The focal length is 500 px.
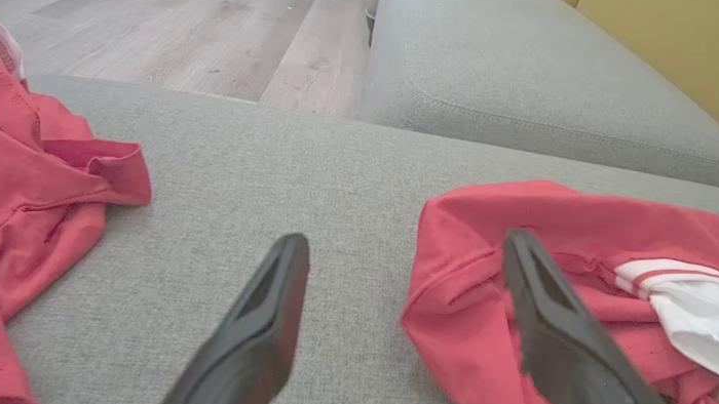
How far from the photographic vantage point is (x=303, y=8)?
6.925 ft

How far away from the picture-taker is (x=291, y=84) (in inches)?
56.54

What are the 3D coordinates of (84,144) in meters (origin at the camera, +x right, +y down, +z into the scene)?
(-0.146, -0.031, 0.279)

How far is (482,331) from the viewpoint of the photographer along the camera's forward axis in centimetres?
20.9

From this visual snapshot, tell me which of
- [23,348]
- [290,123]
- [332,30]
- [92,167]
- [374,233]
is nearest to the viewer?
[23,348]

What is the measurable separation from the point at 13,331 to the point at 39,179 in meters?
0.073

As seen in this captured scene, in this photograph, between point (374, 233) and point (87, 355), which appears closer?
point (87, 355)

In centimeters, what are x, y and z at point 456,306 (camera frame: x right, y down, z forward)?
(4.1, 4.4, 21.2)

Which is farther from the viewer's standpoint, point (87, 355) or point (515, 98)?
point (515, 98)

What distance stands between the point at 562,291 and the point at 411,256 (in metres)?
0.210

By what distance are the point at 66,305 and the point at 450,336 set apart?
17.0 centimetres

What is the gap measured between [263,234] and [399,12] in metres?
0.851

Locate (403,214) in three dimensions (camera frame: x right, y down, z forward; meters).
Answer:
(0.029, 0.008, 0.325)

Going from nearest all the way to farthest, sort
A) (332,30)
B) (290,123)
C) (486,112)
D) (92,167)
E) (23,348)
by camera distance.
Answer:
(23,348) < (92,167) < (290,123) < (486,112) < (332,30)

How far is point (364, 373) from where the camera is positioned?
22.4 cm

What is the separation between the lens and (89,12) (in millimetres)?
1607

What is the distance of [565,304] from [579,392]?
0.053ft

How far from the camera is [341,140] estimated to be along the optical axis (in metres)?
0.417

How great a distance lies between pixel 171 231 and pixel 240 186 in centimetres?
5.9

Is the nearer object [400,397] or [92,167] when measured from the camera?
[400,397]

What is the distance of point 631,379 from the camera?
2.60 inches

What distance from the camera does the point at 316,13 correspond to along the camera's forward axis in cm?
210.4

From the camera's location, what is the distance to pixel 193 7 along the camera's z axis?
1845 mm
